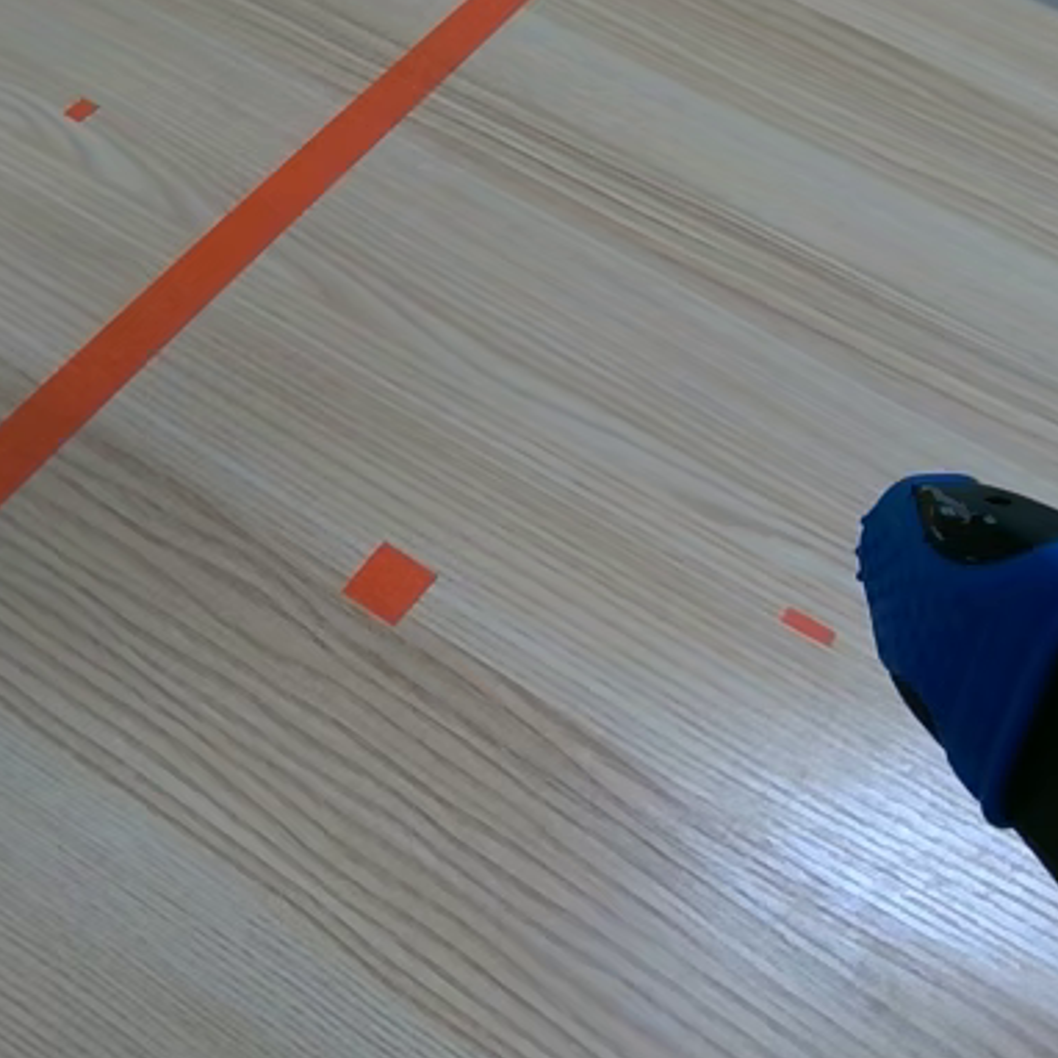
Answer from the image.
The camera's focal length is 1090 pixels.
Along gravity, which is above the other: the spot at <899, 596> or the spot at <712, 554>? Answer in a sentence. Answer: Of the spot at <899, 596> and the spot at <712, 554>, the spot at <899, 596> is higher.
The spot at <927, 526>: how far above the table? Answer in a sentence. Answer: The spot at <927, 526> is 20.1 centimeters above the table.
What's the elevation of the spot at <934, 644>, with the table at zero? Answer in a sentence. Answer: The spot at <934, 644> is 19.7 centimeters above the table.
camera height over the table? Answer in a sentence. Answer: The lens's height over the table is 28.3 centimeters.
